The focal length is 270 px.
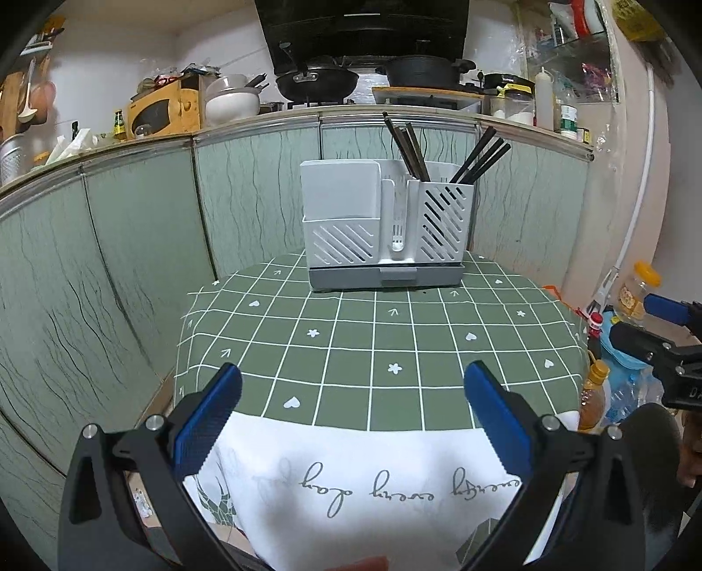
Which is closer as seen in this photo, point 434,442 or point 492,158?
point 434,442

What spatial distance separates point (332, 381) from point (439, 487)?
0.482 ft

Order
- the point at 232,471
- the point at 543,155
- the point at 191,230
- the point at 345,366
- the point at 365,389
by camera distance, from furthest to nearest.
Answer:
1. the point at 191,230
2. the point at 543,155
3. the point at 345,366
4. the point at 365,389
5. the point at 232,471

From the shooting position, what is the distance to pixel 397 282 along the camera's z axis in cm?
39.3

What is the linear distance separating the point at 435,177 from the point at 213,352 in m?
0.412

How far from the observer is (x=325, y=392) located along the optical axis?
0.252 m

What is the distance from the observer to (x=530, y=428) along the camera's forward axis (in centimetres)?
6.2

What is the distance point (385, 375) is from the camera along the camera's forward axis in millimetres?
266

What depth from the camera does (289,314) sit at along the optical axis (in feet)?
1.169

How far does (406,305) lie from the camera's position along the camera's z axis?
374 mm

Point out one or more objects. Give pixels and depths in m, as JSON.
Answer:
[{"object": "green checked cloth", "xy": [377, 343], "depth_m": 0.307}, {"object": "white slotted utensil holder", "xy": [386, 229], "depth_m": 0.368}]

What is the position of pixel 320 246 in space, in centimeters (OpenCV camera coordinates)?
(-4.3, -6.2, 37.1)

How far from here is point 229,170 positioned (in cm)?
75.0

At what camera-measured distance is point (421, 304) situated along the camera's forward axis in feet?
1.225

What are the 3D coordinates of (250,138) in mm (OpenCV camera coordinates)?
(-307, -469, 691)

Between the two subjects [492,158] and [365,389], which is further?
[492,158]

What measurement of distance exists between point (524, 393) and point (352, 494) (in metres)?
0.200

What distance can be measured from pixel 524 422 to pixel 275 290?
0.386 metres
